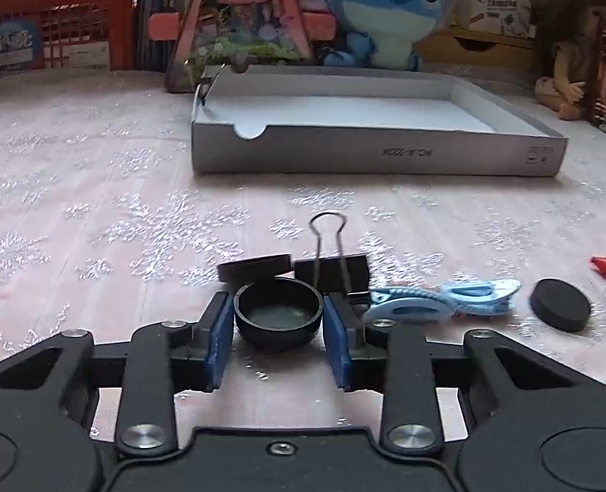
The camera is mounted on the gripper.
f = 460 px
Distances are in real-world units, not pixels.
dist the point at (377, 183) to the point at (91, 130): 24.6 cm.
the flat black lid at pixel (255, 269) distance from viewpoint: 19.4 cm.
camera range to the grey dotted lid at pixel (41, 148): Not found.
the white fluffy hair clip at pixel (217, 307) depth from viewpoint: Not found.
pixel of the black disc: (561, 304)
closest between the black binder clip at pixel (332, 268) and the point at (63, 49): The black binder clip at pixel (332, 268).
